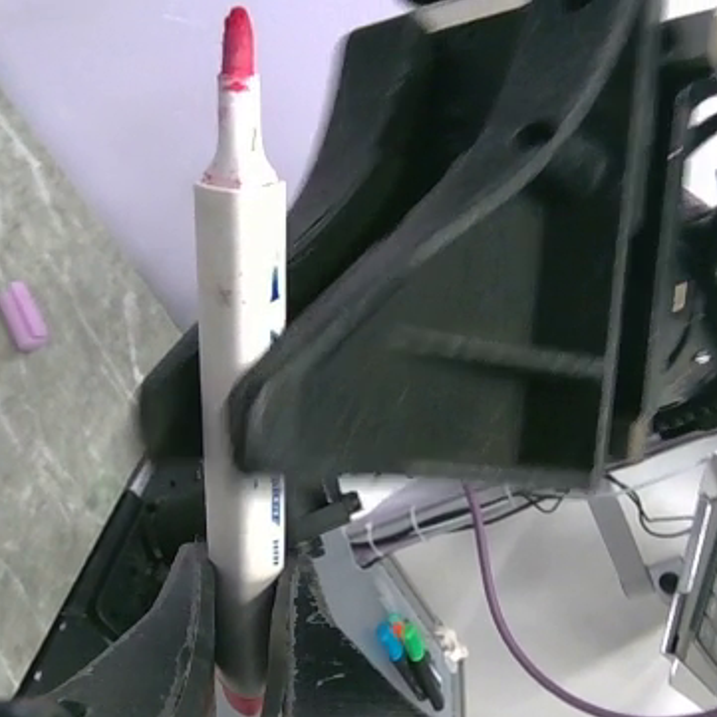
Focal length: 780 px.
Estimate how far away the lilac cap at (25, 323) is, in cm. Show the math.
True size ≈ 4.4 cm
Edges: (9, 286), (36, 348)
Apparent size = √((36 − 9)² + (348 − 286)²) = 68 px
Depth = focal length × true size ÷ apparent size = 780 × 4.4 ÷ 68 = 50.5 cm
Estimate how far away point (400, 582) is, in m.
0.975
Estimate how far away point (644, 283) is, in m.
0.153
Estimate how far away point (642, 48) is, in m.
0.137
